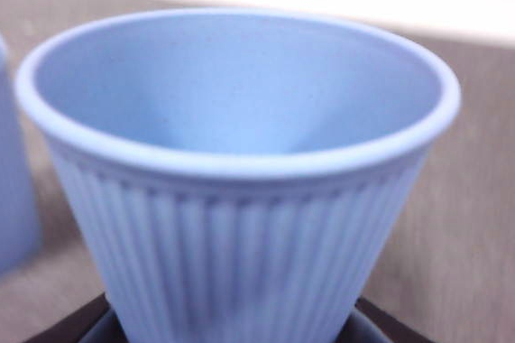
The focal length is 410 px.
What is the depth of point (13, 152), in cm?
17.7
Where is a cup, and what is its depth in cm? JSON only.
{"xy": [239, 150], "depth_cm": 11.6}
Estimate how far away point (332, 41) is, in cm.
9.3
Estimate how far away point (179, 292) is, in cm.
6.7
